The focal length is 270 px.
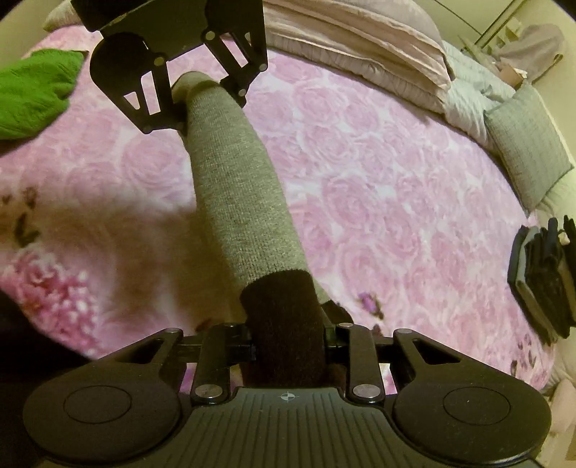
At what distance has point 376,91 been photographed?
1.987ft

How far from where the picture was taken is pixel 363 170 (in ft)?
1.57

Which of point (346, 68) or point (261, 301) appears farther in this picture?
point (346, 68)

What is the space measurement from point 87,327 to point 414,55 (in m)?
0.84

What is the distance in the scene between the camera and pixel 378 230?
0.45 meters

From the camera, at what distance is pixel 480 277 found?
50.2cm

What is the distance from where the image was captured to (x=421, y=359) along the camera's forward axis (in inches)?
2.65

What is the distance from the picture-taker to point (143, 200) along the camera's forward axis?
33.1 centimetres

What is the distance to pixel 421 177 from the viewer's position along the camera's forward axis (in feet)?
1.74

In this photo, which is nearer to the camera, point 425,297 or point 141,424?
point 141,424

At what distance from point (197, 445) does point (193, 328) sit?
293 mm

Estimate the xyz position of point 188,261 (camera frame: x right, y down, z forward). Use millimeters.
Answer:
(-131, 13, 327)

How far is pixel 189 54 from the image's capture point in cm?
47.8

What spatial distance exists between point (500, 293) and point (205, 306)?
66.0 cm

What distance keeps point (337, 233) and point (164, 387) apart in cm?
38.0

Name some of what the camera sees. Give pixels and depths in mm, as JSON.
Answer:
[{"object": "dark brown cuff", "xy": [282, 312], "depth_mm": 95}]

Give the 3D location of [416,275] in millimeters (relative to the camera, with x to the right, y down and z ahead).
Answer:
(229, 46, 447)

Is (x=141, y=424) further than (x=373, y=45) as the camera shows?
No
